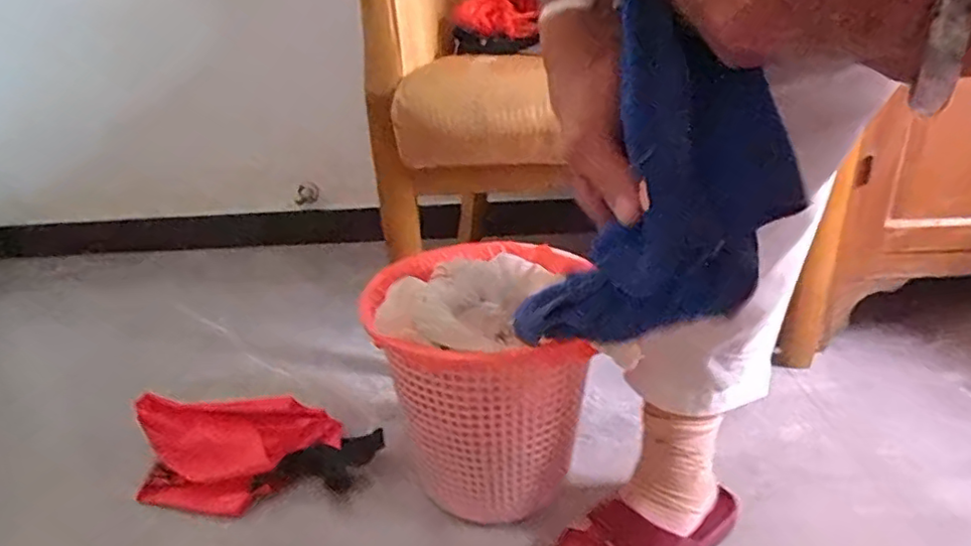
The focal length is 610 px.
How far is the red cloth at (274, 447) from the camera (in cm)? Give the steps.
Opposite edges: (142, 431), (384, 436)
Actual span ~ 29.0 cm
Apparent span = sqrt((384 - 142)**2 + (436 - 431)**2) = 242 px
Depth = focal length * actual span / apparent span = 610 * 29.0 / 242 = 73.1 cm
